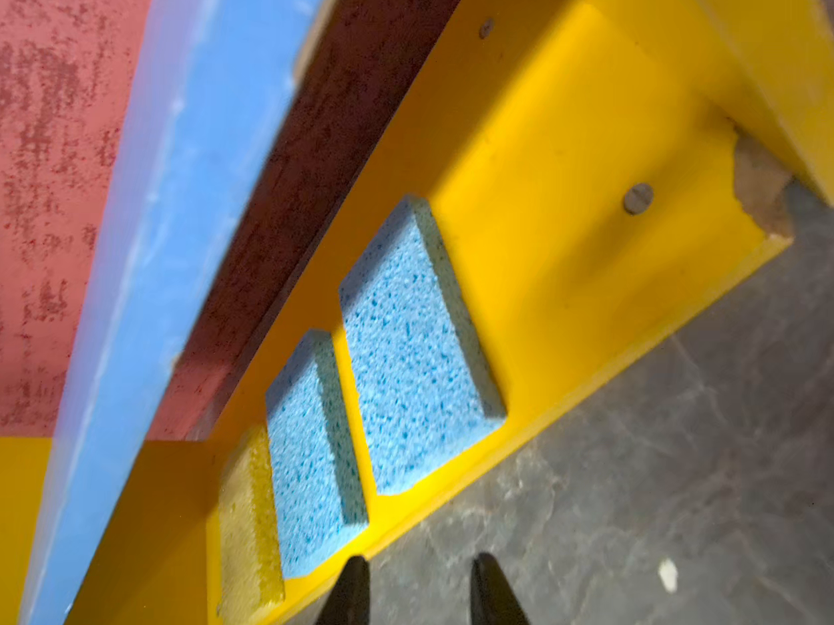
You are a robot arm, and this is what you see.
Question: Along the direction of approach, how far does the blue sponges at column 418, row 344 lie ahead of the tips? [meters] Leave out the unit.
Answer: 0.114

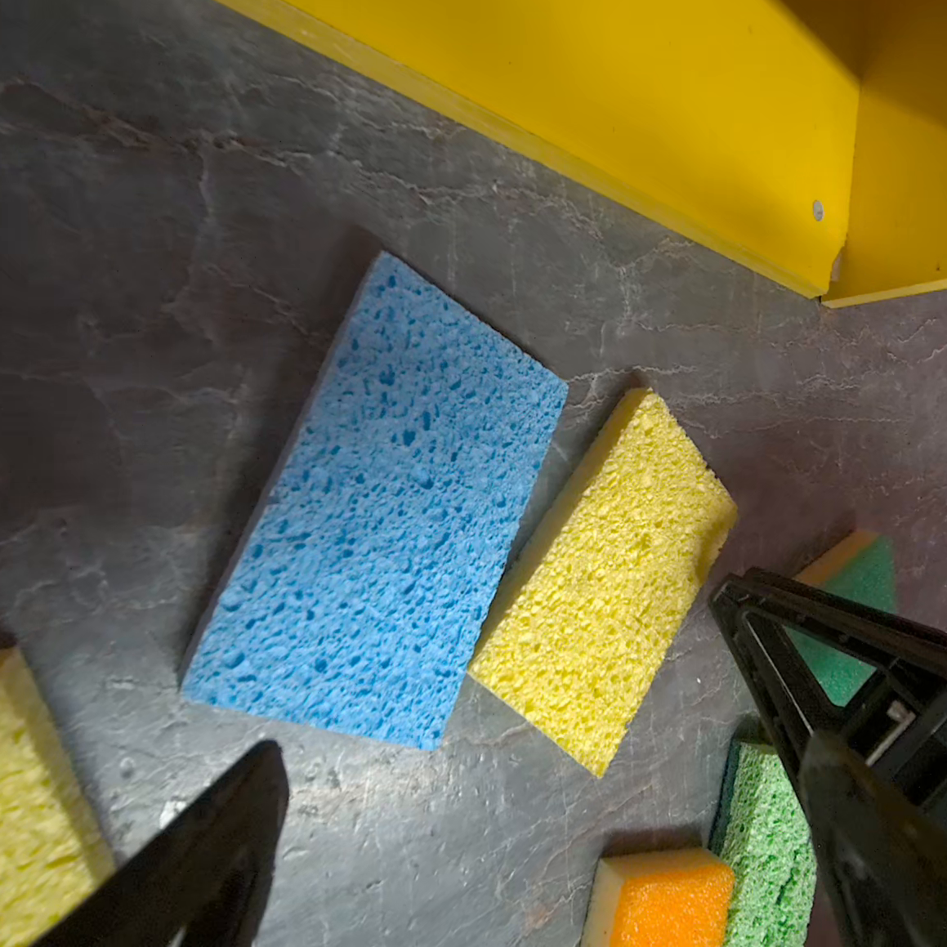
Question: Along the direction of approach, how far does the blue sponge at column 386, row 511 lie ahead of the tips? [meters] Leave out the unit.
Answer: 0.073

